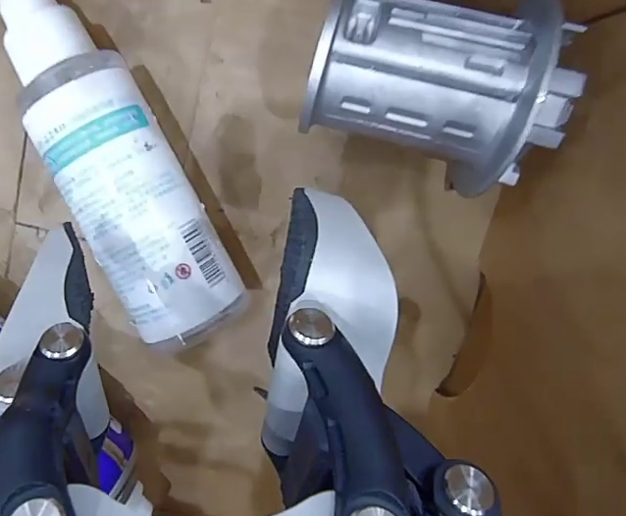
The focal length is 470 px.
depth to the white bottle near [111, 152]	130 millimeters
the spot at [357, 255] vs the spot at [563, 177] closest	the spot at [357, 255]
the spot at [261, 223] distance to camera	172 millimeters
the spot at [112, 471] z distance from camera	158 millimeters
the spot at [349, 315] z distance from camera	91 millimeters
